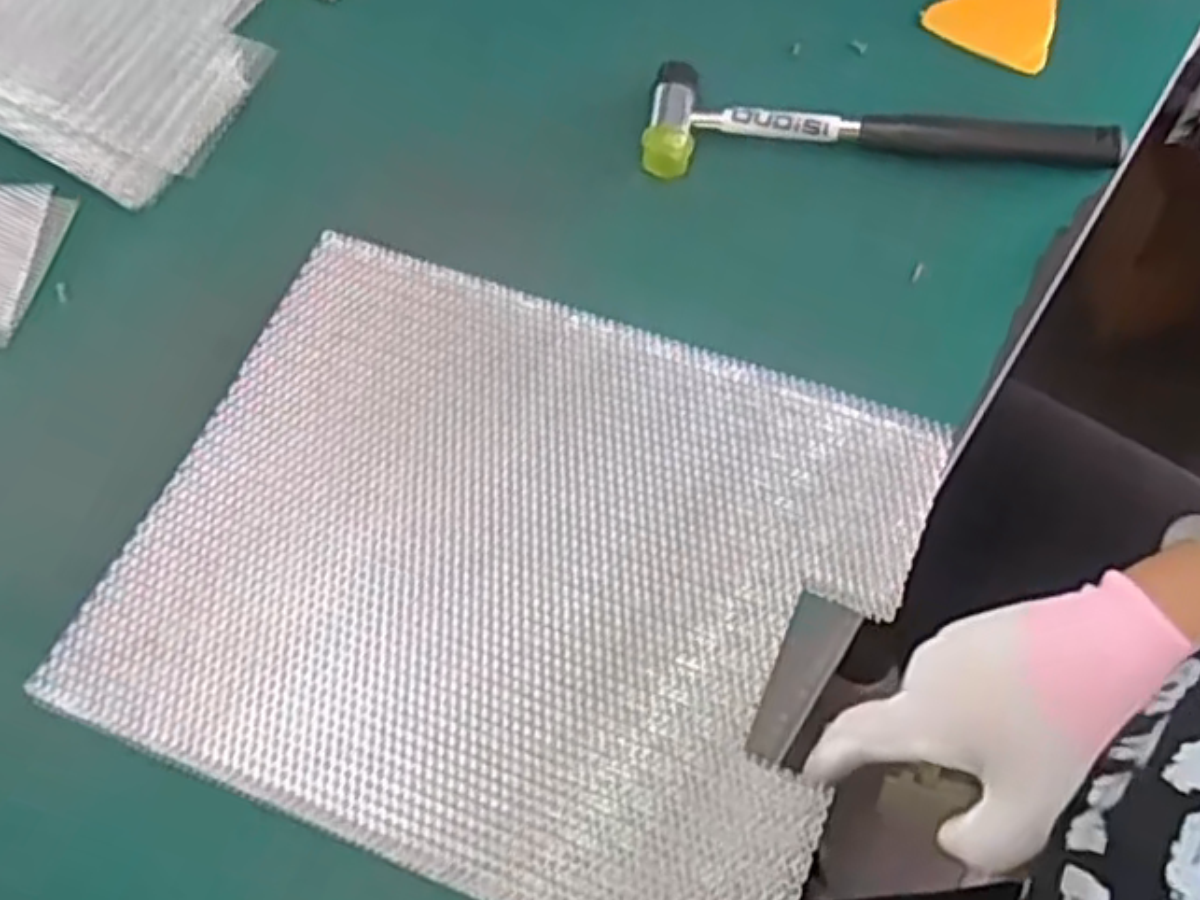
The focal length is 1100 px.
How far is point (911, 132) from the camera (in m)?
0.56
